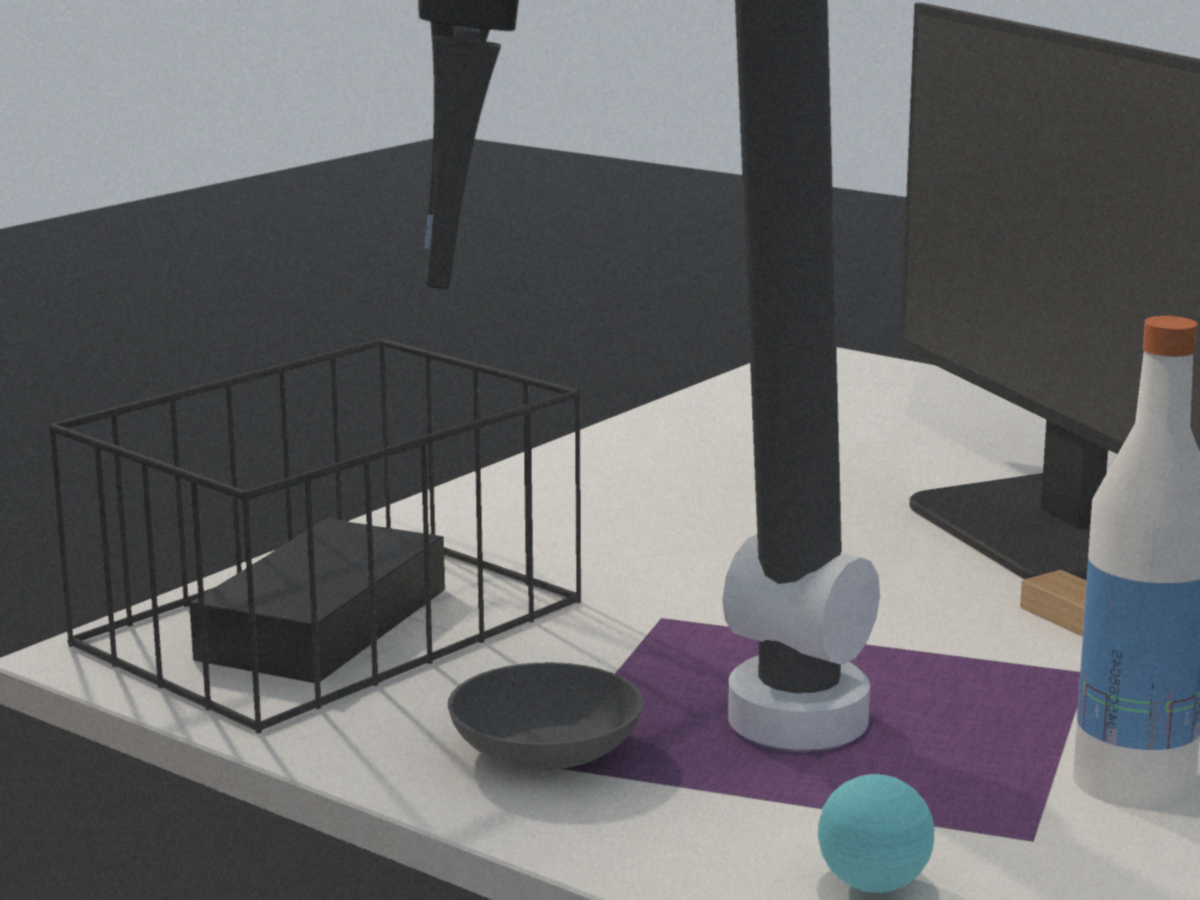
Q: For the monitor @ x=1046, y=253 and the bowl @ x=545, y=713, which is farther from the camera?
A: the monitor
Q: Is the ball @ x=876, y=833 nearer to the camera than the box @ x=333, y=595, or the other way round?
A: the ball
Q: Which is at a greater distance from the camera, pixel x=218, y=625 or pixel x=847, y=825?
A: pixel x=218, y=625
